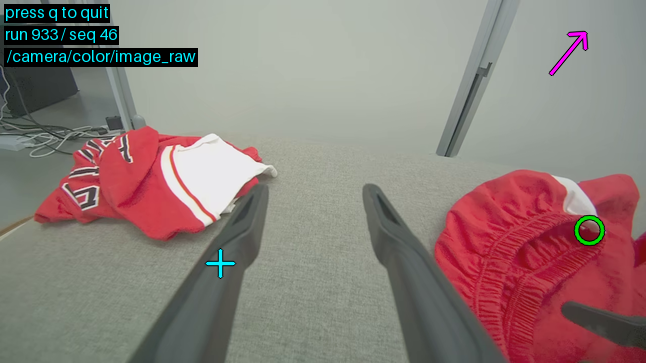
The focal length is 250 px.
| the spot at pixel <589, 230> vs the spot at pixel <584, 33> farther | the spot at pixel <584, 33> |
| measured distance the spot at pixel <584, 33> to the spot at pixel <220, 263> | 85 centimeters |
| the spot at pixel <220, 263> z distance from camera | 7 centimeters |
